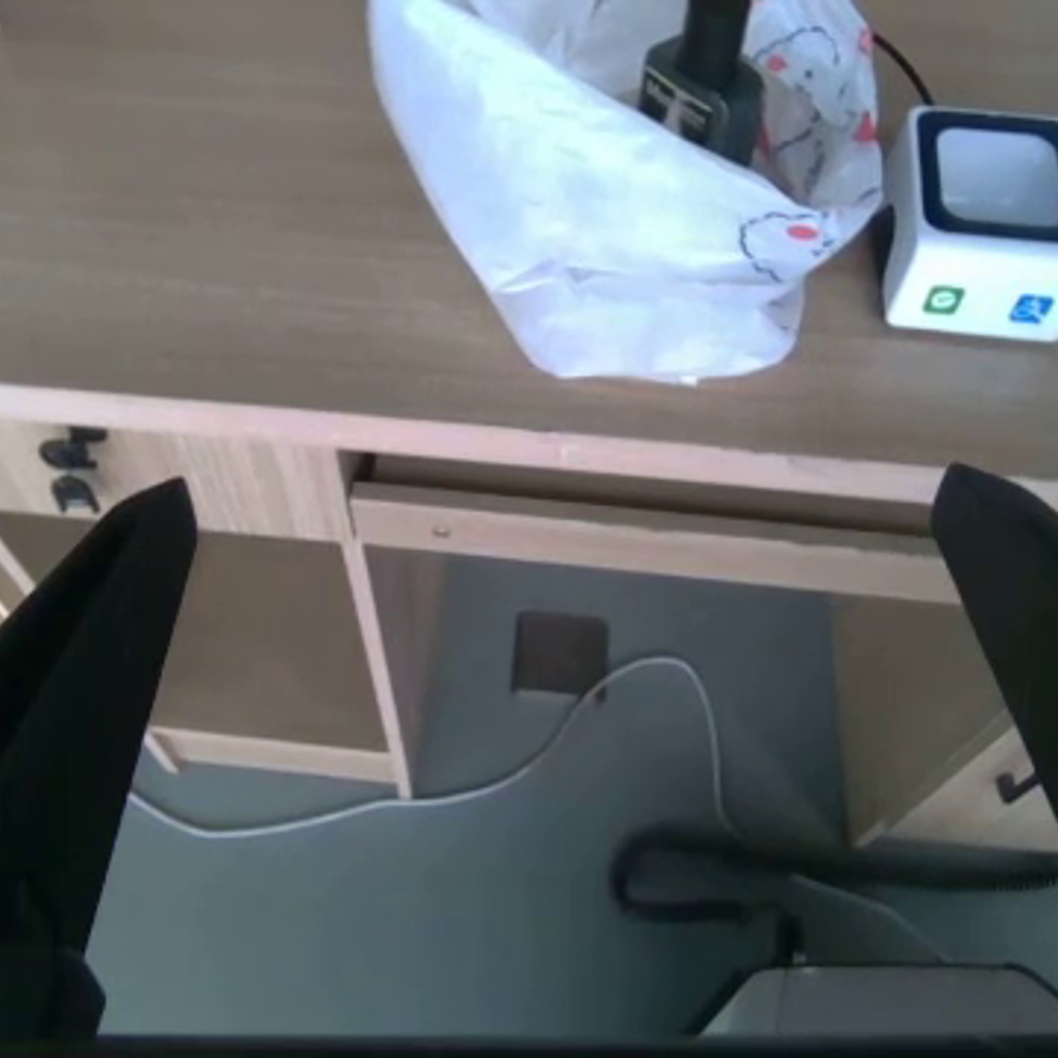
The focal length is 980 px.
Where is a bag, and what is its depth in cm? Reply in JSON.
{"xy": [642, 248], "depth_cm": 44.8}
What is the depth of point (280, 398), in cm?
50.0
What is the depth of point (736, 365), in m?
0.488
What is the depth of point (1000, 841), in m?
1.041
